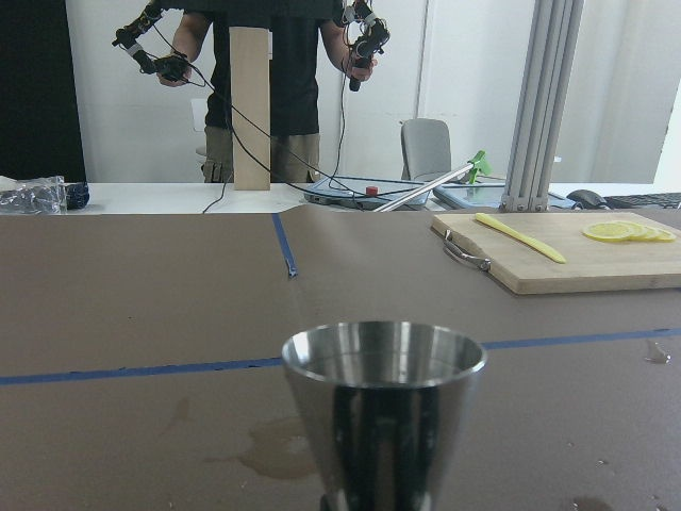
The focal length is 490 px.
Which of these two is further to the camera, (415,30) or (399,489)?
(415,30)

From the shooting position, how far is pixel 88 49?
2202mm

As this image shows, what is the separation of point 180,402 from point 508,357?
239 millimetres

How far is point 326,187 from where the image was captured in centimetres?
123.8

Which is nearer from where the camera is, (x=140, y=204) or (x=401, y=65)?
(x=140, y=204)

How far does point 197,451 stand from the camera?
272mm

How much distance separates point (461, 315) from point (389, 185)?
0.88 metres

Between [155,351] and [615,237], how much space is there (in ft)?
1.76

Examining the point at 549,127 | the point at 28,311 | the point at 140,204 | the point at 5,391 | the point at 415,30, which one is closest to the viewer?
the point at 5,391

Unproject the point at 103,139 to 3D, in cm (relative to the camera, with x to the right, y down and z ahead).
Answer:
(-112.7, -56.3, 235.0)

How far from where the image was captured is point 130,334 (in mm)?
387

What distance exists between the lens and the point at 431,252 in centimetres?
59.5

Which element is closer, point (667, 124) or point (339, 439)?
point (339, 439)

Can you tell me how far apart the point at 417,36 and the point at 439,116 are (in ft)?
1.38

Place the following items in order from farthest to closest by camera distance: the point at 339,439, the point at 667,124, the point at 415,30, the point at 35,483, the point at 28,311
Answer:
the point at 415,30, the point at 667,124, the point at 28,311, the point at 35,483, the point at 339,439

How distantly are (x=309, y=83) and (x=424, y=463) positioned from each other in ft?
5.36

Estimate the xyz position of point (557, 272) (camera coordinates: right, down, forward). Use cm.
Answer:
(21.9, 1.4, 50.2)

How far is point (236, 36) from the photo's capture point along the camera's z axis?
3.854 ft

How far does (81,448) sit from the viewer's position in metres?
0.27

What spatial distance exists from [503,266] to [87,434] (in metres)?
0.40

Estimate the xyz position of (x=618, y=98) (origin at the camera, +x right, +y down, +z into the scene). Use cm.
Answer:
(137.2, -79.0, 243.5)

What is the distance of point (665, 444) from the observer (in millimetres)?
292

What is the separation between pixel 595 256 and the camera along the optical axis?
55.4 centimetres
